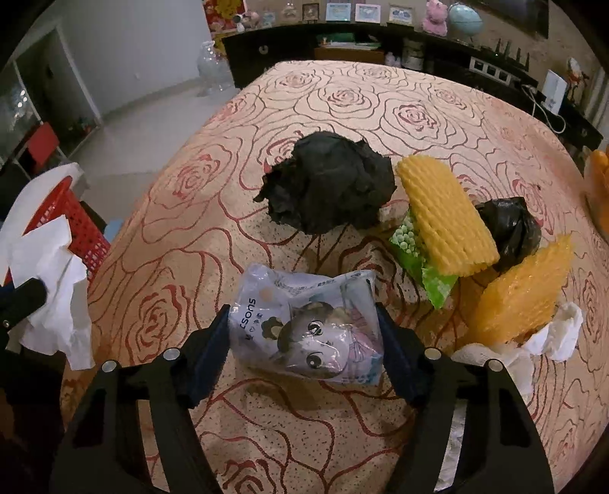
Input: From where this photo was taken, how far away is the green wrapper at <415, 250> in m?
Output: 0.116 meters.
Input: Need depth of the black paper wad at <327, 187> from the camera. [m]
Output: 0.112 meters.
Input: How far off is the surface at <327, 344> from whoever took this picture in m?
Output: 0.092 meters.
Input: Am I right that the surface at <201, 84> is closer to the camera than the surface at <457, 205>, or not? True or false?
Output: False.
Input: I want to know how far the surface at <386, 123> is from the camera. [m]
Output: 0.221 meters.
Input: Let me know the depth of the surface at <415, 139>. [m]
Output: 0.204 meters.
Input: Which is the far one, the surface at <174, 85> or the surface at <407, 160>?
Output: The surface at <174, 85>.
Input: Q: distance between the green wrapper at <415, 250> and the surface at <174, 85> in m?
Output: 2.512 meters.
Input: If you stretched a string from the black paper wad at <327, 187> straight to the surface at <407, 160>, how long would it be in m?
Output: 0.061 meters.
